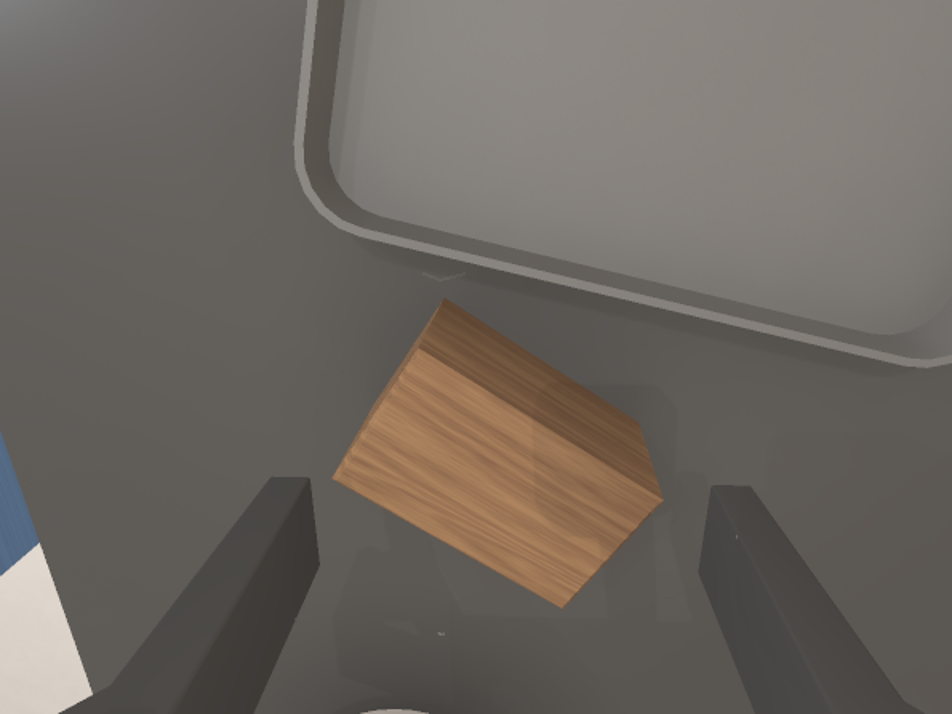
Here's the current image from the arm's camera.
**Along the direction of approach, how far does the tray at 688,132 lie ahead of the tips (centimeters)? Answer in a sentence.**
The along-axis distance from the fingertips to the tray at 688,132 works out to 4.9 centimetres.

**After a 10 centimetres push forward along its pointing axis, is the end effector still shy of pixel 474,39?**
no

**How far ahead of the fingertips is the block at 503,458, measured along the gripper's pointing direction (centimeters)? Answer in a sentence.**
The forward offset of the block at 503,458 from the gripper's fingertips along the gripper's axis is 1.5 centimetres.

**Please say if the tray at 688,132 is on the left or right of the tool. Answer in a sentence.**
In this image, the tray at 688,132 sits on the gripper's right.

**Suppose you drive the end effector forward by 3 centimetres. Would you still come up short of pixel 37,47?**
yes

**Sighting down the gripper, is pixel 474,39 within 5 centimetres of that line?**
no

**Give me the in-plane correction for aiming the gripper at the block at 503,458. Give it in centimeters. Answer in a sentence.**
The end effector points straight at the block at 503,458 after shifting 0.2 centimetres to the left and 0.6 centimetres up.

**Alignment to pixel 37,47, two components please: lateral and vertical. Give it in centimeters. Answer in a sentence.**
Aiming the tool tip at pixel 37,47 without moving forward requires 11.3 centimetres to the left and 9.3 centimetres up.

